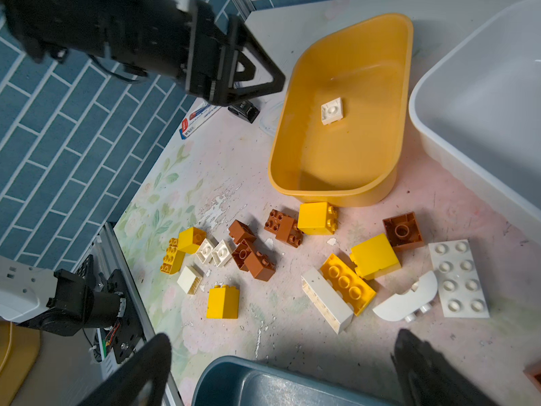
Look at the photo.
offset from gripper axis to the white tub at (503, 103) = 24.7 cm to the right, 7.5 cm up
left or right from the fingertips to the brown lego at (402, 233) = right
the small white lego at (452, 258) left-right offset from the gripper axis = 16.4 cm to the right
the white tub at (503, 103) depth value = 24.7 cm
forward end effector travel left to the small white lego at (452, 258) = 10.8 cm
